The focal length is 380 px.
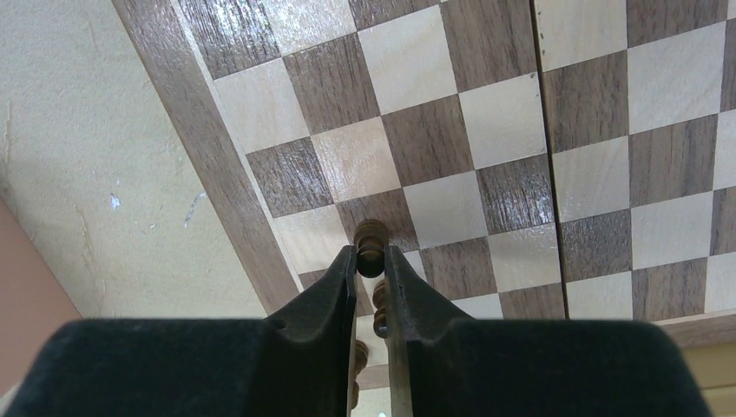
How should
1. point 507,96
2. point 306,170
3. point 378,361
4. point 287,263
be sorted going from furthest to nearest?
point 378,361, point 287,263, point 306,170, point 507,96

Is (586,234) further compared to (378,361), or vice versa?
(378,361)

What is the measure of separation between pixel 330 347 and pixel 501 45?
11.7 cm

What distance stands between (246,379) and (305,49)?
0.425 ft

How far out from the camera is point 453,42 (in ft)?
0.43

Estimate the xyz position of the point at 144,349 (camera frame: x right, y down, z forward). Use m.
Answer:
(-0.020, 0.012, 0.032)

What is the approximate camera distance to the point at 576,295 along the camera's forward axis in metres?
0.17

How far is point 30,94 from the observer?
18.1 centimetres

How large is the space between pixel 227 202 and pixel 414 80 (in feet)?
0.32

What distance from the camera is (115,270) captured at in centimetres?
22.3

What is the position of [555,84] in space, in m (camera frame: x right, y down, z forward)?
(0.064, -0.046, 0.134)

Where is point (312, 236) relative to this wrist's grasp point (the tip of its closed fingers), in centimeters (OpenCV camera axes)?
(-2.7, -0.5, 2.1)

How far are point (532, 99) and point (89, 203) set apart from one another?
22.7cm

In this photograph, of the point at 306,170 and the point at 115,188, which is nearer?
the point at 306,170

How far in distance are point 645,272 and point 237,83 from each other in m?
0.19

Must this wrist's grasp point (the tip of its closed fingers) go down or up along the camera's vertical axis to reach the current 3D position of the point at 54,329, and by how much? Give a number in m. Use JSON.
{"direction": "down", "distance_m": 0.054}

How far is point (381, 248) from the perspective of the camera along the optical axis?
0.15 metres

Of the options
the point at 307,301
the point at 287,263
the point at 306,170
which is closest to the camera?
the point at 307,301

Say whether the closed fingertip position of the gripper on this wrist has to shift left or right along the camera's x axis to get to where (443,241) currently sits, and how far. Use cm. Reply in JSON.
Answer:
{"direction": "right", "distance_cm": 3.1}

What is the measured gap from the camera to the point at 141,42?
0.467 ft

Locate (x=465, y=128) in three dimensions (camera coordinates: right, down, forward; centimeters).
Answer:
(3.4, -3.3, 14.4)

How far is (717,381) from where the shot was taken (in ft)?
0.54

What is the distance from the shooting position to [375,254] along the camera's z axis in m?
0.14

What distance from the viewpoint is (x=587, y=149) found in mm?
142

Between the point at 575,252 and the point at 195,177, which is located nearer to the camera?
the point at 575,252

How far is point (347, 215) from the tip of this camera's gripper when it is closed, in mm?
23

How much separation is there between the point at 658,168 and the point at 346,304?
132 millimetres
